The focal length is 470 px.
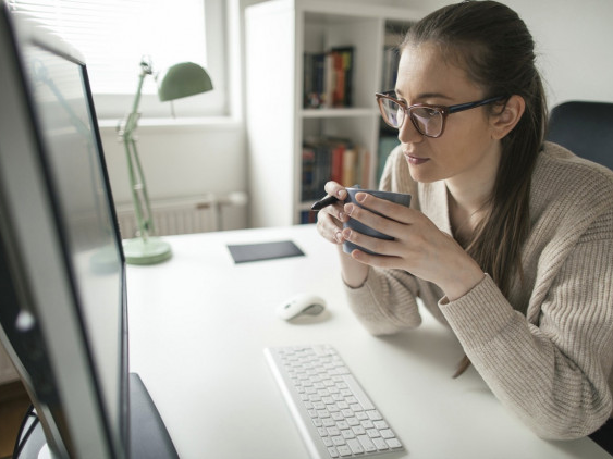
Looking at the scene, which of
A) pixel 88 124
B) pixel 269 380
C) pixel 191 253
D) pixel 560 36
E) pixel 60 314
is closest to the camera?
pixel 60 314

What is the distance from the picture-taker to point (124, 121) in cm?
202

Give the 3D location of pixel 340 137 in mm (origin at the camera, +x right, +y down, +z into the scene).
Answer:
(166, -452, 2330)

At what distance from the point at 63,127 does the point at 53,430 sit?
0.30 m

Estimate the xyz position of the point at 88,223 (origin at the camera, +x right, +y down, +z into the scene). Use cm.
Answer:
(-22, -1, 48)

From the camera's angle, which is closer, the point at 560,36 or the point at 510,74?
the point at 510,74

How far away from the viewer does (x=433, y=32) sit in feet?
2.59

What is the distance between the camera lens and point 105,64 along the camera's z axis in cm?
204

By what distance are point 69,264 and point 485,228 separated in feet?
2.52

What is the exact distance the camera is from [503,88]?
2.59 feet

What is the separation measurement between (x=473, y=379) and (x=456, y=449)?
0.63 ft

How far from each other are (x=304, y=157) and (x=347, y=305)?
1.16m

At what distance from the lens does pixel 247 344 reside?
90 cm

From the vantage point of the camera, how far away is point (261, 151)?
86.4 inches

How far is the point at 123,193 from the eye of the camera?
2047 mm

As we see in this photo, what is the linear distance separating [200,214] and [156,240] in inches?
33.2

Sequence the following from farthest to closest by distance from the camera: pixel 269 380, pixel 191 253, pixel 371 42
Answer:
pixel 371 42 > pixel 191 253 > pixel 269 380

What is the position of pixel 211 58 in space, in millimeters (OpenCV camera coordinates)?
(-454, -821, 2278)

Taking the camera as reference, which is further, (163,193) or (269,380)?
(163,193)

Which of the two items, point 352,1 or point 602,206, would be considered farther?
point 352,1

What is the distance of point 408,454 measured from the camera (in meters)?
0.65

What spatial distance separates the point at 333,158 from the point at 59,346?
1.93 metres

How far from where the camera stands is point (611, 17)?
1.47 metres
